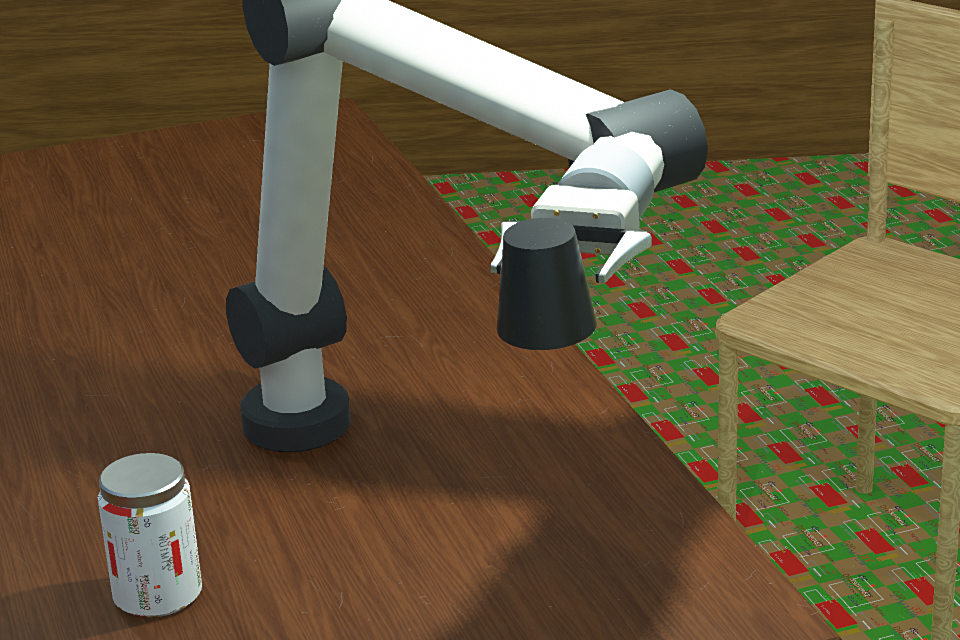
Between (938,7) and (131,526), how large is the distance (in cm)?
165.9

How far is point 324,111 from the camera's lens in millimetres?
1854

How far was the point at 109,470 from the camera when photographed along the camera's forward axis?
70.38 inches

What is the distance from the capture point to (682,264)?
13.721 feet

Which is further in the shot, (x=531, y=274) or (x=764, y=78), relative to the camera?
(x=764, y=78)

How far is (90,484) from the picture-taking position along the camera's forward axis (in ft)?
6.638

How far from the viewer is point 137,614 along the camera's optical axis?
1.801 m

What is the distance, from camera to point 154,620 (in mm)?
1803

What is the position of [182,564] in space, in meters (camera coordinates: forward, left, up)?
(1.793, 0.267, -0.219)

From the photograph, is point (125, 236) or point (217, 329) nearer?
point (217, 329)

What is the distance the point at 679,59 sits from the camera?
180.01 inches

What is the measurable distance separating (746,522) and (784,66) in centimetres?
161.5

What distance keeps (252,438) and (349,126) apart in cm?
92.2

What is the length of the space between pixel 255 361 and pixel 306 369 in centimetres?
5.4

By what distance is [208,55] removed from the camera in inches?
178.72

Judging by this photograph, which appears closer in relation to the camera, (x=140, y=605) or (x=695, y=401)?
(x=140, y=605)

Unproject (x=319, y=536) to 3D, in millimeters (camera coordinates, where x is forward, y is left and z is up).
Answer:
(1917, 154, -207)
